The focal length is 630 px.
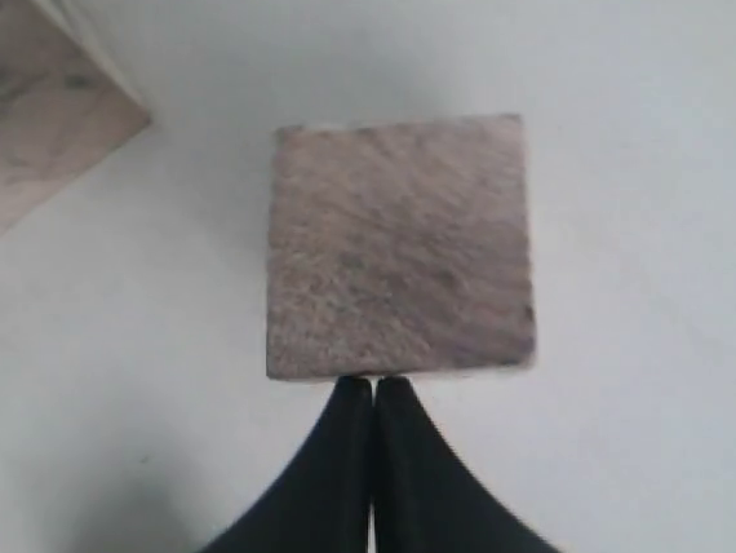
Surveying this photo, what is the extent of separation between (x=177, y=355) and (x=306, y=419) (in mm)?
39

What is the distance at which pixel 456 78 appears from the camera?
17.5 centimetres

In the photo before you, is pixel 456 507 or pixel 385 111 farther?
pixel 385 111

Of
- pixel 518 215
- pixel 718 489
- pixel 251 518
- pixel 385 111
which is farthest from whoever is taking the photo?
pixel 385 111

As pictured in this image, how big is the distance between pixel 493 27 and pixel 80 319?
141 millimetres

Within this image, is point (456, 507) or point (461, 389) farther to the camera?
point (461, 389)

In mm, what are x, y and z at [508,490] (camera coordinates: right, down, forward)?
(34, 51, 157)

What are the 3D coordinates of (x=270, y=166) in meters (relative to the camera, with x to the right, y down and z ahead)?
(-0.028, -0.031, 0.179)

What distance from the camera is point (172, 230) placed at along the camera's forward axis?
7.05 inches

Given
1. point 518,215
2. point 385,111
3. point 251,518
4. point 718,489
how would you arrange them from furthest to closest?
point 385,111
point 718,489
point 518,215
point 251,518

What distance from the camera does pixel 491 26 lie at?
0.579 ft

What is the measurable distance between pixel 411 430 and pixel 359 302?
2.2 centimetres

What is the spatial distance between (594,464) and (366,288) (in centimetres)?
8.5

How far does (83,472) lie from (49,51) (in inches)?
4.16

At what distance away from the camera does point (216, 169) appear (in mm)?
181

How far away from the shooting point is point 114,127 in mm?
179

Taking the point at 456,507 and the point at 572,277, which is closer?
the point at 456,507

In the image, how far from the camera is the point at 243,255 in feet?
0.576

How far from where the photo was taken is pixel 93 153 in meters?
0.182

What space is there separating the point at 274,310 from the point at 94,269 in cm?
9.6

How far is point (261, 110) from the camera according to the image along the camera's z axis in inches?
7.16

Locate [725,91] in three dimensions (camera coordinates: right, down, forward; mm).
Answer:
(93, -48, 165)

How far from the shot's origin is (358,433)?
0.095 m
